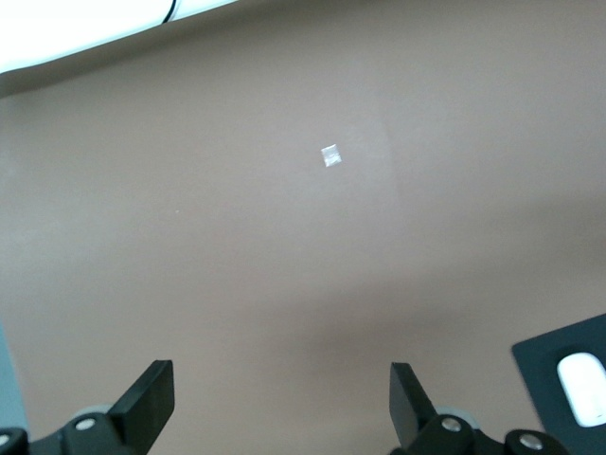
[INFO] depth of the surface at 398,77: 565 mm
[INFO] the surface at 273,421 to the surface at 81,322 dist: 391 mm
[INFO] measured depth of the surface at 81,322: 668 mm
[INFO] depth reading for the surface at 37,206: 665 mm
